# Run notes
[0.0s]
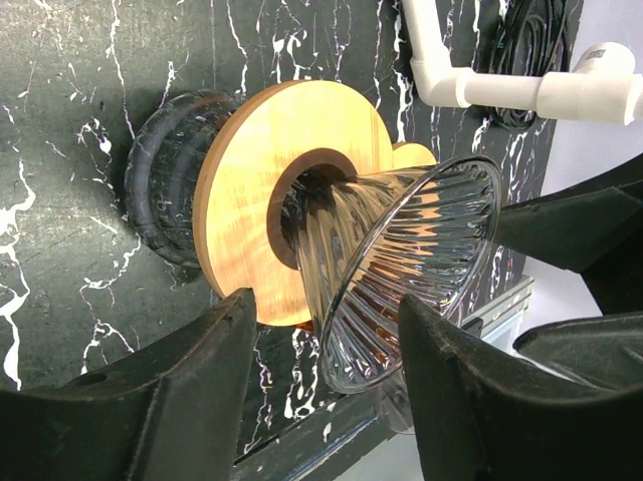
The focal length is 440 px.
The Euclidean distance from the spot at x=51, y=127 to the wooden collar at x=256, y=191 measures 12 cm.
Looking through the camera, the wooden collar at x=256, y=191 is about 18 cm away.
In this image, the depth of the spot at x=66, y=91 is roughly 22 cm.
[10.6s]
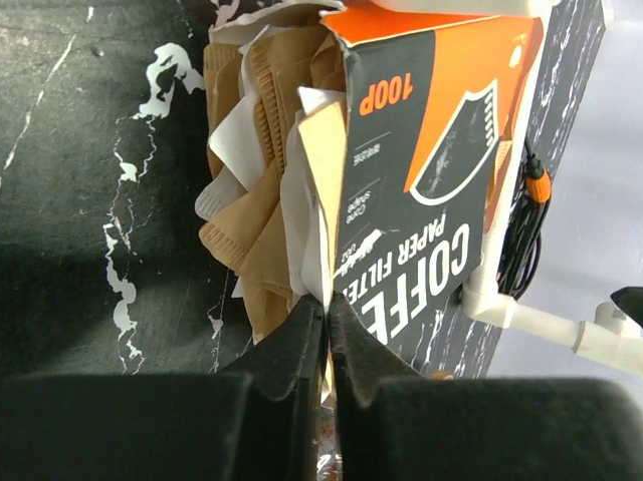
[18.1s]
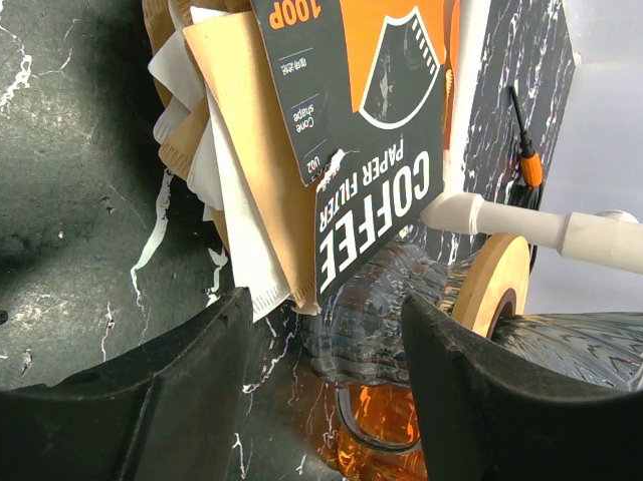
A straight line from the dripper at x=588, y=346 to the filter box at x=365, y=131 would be 14 cm long.
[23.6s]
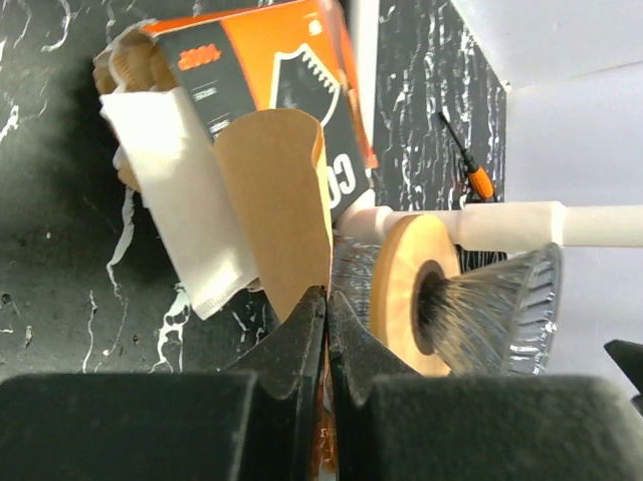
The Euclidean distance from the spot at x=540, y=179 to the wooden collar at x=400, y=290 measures 73 cm.
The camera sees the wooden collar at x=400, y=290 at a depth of 24 cm.
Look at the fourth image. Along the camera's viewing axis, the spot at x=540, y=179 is 85 cm out.
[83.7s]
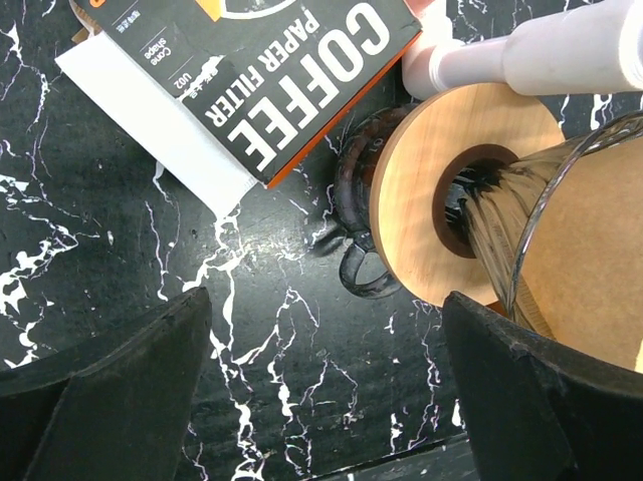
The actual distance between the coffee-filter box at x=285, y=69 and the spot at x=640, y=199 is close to 17 cm.
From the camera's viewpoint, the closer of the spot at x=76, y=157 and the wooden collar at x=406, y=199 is the wooden collar at x=406, y=199.
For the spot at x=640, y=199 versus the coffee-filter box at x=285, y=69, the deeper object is the coffee-filter box at x=285, y=69.
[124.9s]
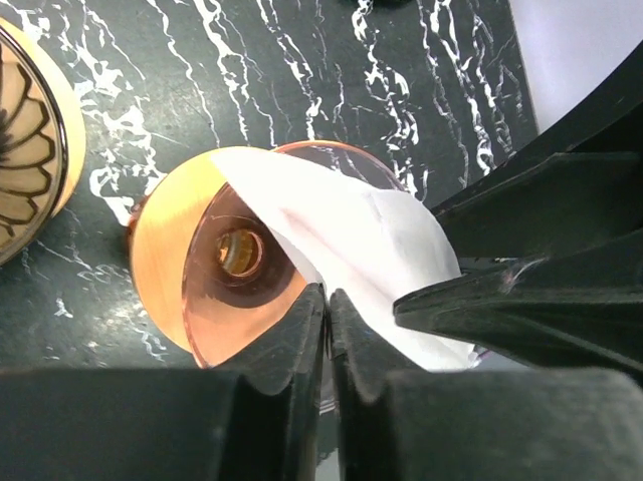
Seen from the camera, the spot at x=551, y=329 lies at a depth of 12 cm.
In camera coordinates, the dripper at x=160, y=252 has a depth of 22 cm.
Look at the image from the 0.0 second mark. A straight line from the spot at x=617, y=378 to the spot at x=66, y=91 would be 28 cm long.
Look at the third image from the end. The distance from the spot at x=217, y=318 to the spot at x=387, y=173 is 26 cm.
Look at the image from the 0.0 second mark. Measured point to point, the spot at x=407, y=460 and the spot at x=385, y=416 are 16 cm apart.
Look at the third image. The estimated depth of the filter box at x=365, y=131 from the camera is 19 cm.
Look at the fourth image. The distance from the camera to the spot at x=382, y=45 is 46 cm.
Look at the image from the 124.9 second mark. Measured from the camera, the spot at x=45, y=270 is 32 cm away.
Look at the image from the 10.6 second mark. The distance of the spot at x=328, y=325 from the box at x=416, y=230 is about 7 cm.
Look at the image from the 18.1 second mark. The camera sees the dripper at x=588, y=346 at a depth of 19 cm.
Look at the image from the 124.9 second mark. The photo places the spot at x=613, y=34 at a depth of 50 cm.
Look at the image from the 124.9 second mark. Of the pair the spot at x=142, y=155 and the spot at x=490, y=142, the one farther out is the spot at x=490, y=142.
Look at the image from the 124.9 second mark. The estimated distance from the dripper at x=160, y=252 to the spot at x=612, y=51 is 57 cm.
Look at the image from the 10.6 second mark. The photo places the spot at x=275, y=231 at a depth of 13 cm.
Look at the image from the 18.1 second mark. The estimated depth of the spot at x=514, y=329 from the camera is 23 cm.
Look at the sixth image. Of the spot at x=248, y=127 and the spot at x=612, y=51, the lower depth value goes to the spot at x=248, y=127.
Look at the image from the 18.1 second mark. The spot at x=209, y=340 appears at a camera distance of 10 cm.
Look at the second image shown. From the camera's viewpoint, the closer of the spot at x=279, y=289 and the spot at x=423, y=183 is the spot at x=279, y=289.
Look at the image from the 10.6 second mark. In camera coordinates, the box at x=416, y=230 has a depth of 18 cm.
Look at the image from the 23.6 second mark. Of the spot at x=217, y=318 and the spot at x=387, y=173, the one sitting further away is the spot at x=387, y=173.
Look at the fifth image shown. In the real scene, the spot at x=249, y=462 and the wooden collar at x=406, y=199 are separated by 26 cm, point to point.
